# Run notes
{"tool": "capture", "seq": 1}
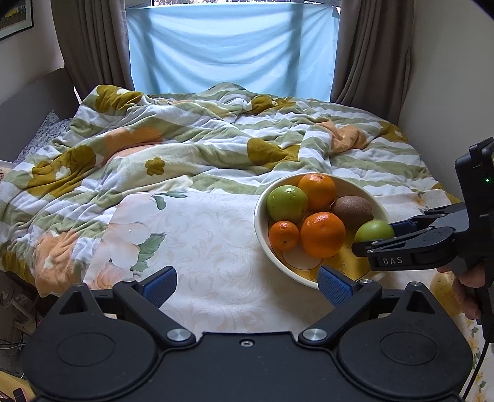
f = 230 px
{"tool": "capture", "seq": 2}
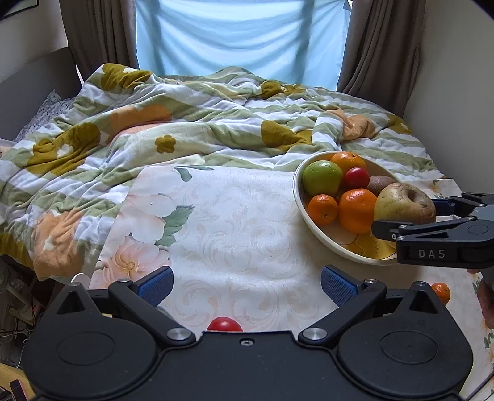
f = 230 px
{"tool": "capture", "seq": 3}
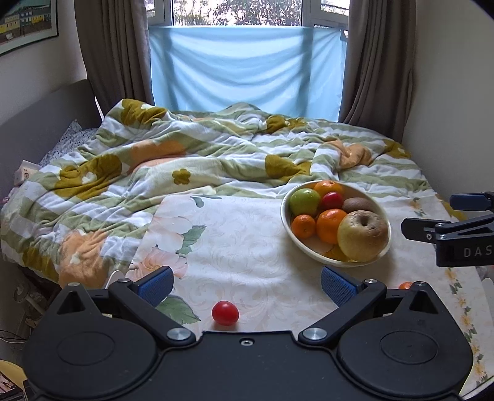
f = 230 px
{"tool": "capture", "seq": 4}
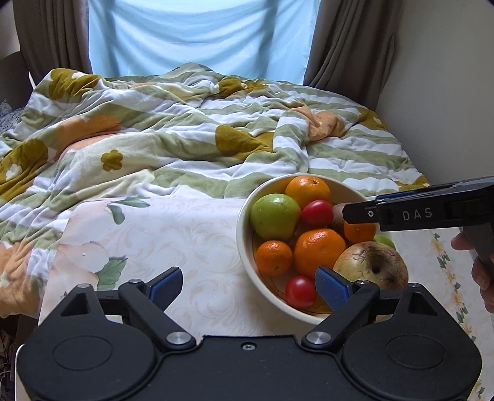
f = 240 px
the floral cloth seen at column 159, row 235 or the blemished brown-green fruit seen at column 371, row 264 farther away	the floral cloth
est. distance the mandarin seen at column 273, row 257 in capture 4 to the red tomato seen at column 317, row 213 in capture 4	6.5 centimetres
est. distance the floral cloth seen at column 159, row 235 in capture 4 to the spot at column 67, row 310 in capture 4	19.4 centimetres
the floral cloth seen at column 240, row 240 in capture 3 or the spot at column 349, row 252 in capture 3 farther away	the floral cloth seen at column 240, row 240 in capture 3
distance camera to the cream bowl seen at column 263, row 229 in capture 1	27.4 centimetres
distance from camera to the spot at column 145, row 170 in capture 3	76.9 centimetres
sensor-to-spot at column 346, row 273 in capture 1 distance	25.7 centimetres
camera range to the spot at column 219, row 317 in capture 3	24.9 centimetres
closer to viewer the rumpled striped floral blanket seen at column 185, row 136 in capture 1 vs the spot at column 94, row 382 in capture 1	the spot at column 94, row 382 in capture 1
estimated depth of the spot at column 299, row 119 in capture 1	88.5 centimetres
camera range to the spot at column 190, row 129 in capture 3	87.4 centimetres
